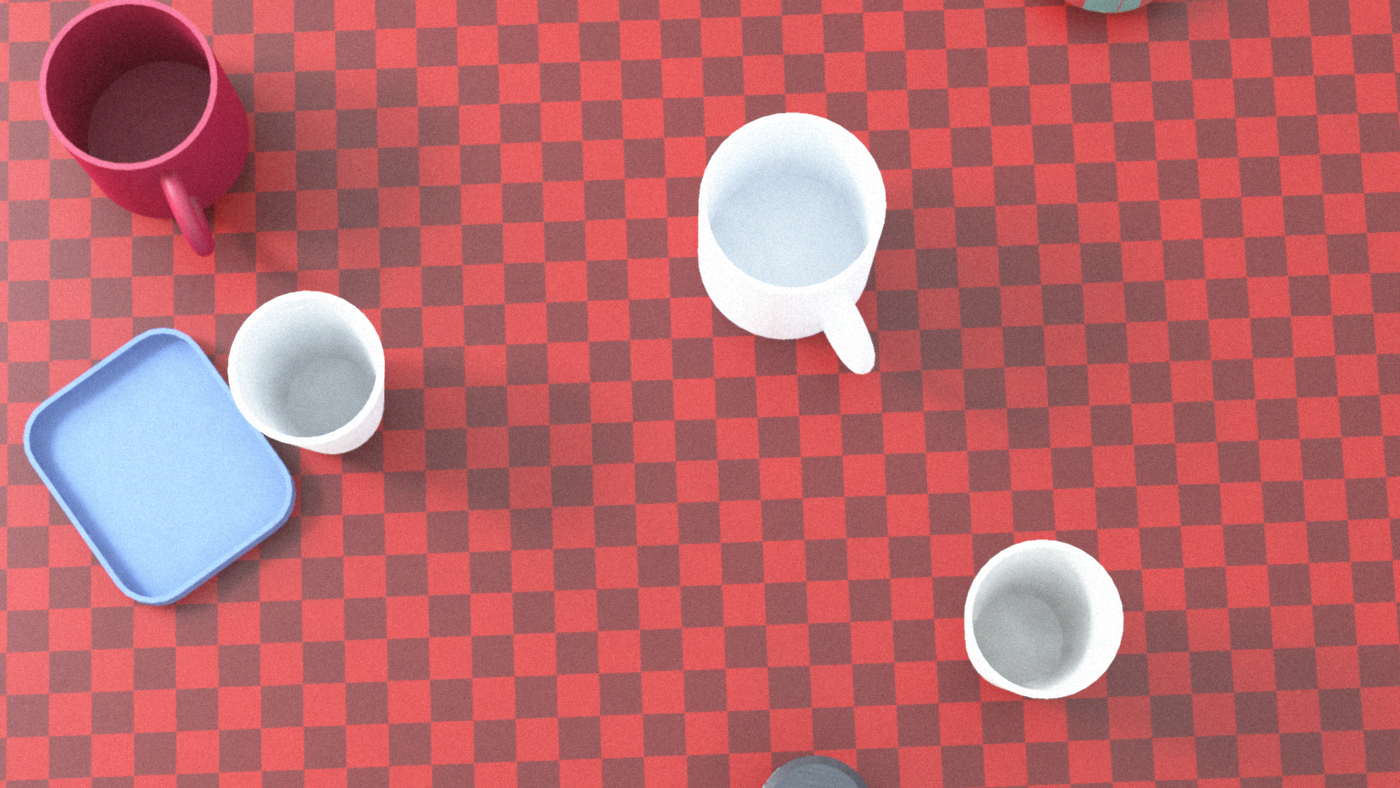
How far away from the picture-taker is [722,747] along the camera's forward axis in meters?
1.416

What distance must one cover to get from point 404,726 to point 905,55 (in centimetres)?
42.7

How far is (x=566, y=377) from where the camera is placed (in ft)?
4.746

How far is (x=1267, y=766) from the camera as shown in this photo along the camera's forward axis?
141.5 cm

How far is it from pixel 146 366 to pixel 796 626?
0.352 meters

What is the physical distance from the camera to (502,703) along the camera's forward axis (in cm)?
141.9

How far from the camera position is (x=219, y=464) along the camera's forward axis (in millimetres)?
1435

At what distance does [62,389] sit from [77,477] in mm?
45

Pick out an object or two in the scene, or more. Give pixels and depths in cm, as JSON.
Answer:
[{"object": "cup", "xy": [309, 372], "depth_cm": 144.2}, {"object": "tray", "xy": [159, 467], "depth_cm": 143.5}]

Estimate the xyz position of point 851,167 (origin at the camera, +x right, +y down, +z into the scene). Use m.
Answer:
(0.074, -0.110, 1.391)

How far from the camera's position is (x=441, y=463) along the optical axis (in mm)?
1439

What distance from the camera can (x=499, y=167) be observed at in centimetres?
146.5

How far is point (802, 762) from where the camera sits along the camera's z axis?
1283mm

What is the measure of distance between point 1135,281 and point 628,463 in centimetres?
27.4

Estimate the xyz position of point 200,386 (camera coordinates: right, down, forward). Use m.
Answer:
(-0.252, -0.004, 1.442)

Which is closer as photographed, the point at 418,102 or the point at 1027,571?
the point at 1027,571

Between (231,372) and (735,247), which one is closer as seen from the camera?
(231,372)
